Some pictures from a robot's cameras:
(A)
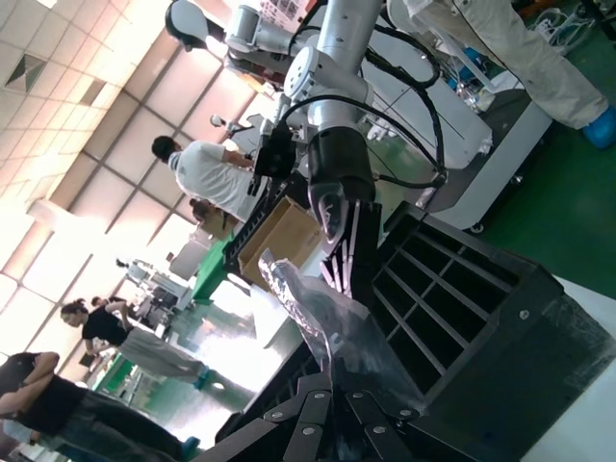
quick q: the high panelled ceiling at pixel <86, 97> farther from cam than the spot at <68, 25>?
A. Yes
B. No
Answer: A. Yes
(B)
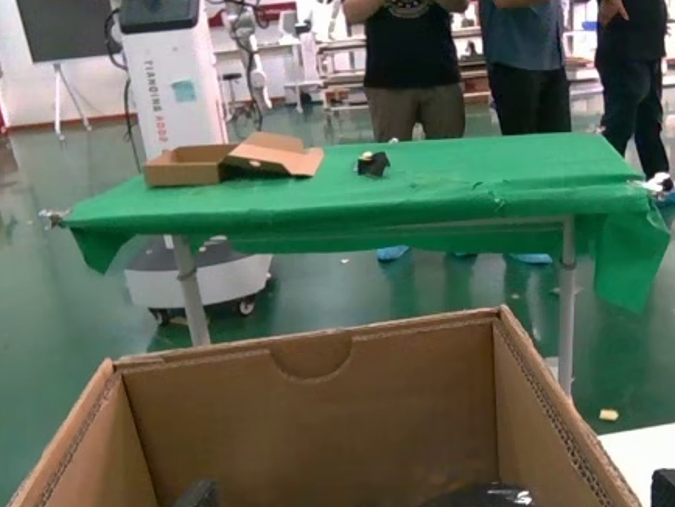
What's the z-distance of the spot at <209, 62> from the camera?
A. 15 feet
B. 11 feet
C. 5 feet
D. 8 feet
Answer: D. 8 feet
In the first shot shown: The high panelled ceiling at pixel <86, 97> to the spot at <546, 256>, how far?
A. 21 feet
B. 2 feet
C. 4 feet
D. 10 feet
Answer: A. 21 feet
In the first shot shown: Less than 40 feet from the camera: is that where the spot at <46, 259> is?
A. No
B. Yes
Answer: B. Yes
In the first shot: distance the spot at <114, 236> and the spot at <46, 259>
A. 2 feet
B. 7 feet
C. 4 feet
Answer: C. 4 feet
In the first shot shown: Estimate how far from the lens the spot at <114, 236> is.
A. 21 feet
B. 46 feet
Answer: A. 21 feet
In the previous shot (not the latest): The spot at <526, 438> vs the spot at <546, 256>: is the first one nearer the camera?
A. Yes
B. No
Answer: A. Yes
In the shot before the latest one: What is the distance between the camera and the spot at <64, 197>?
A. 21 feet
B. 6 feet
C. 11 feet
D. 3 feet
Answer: A. 21 feet
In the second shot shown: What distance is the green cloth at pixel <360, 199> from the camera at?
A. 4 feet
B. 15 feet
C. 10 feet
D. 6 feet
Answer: A. 4 feet
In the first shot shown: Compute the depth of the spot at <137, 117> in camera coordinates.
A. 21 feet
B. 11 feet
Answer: A. 21 feet
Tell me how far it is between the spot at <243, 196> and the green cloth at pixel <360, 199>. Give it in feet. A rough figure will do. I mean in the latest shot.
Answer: 1 foot.
